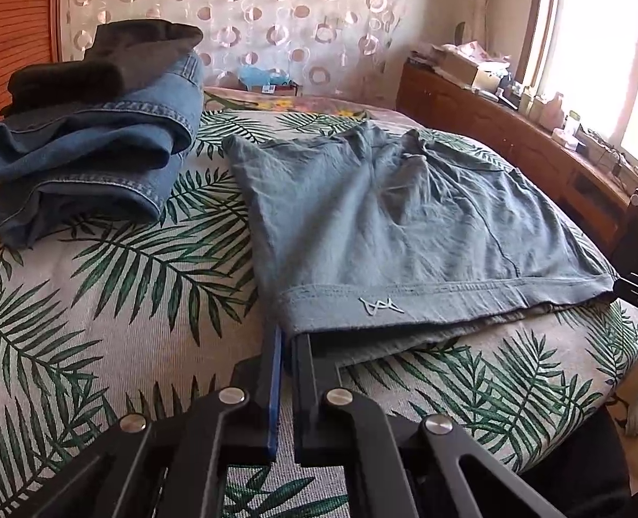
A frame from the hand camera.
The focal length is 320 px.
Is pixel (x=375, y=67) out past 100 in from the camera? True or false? False.
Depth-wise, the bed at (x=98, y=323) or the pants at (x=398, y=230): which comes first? The bed.
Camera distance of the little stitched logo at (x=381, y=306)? 16 cm.
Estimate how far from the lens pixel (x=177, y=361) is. 14 cm.
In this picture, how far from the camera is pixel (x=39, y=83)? 13 cm.
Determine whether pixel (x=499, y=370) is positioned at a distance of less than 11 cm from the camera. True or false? False.
